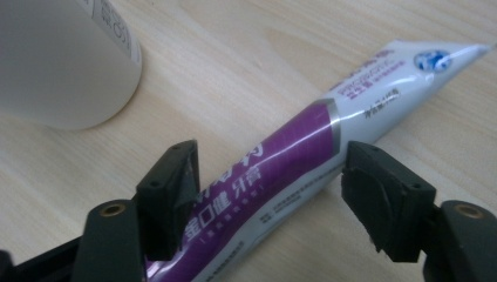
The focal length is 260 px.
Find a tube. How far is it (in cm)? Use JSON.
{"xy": [291, 166], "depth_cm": 10.0}
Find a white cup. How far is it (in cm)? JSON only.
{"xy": [72, 55], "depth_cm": 9.7}
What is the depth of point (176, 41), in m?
0.149
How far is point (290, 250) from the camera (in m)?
0.121
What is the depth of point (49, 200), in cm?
13.8
